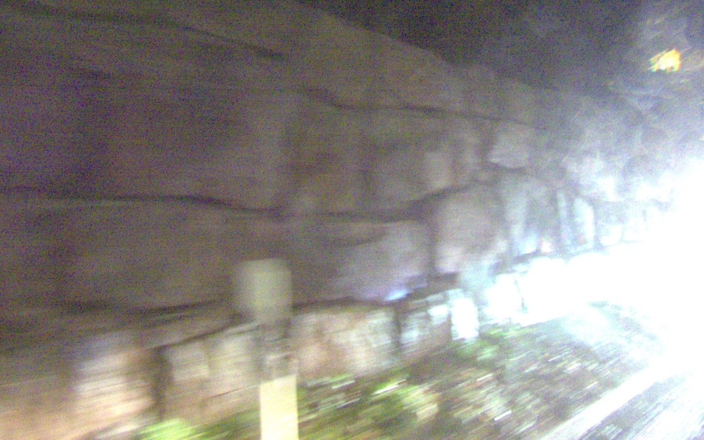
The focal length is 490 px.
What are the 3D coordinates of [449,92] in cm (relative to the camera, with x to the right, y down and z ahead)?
(81, -102, 403)

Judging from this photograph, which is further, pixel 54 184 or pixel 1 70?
pixel 54 184

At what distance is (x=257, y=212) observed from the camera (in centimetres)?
292

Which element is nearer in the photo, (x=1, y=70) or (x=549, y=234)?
(x=1, y=70)

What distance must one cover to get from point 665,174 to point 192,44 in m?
7.74

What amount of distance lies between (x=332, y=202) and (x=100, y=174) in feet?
4.59

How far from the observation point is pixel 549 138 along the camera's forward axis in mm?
5188

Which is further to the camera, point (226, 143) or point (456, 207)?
point (456, 207)

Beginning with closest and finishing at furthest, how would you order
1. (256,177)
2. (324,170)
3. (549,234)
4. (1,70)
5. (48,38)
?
(1,70), (48,38), (256,177), (324,170), (549,234)

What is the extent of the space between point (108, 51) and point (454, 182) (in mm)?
2790

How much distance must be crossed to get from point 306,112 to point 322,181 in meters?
0.44

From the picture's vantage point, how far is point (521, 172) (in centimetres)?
487

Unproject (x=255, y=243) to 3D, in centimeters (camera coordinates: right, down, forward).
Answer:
(-55, 12, 276)

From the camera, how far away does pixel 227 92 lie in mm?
2632

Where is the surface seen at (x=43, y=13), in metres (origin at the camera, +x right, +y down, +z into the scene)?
(-1.39, -0.90, 2.14)

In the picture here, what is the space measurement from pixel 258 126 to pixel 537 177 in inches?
135

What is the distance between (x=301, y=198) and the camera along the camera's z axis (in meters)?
3.06

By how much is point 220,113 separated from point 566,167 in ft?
13.8

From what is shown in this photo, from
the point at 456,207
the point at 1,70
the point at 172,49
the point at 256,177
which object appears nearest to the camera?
the point at 1,70

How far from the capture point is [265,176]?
2.83 m

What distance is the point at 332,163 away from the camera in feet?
10.4

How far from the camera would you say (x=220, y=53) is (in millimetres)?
2620

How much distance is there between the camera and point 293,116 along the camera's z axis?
9.78 ft
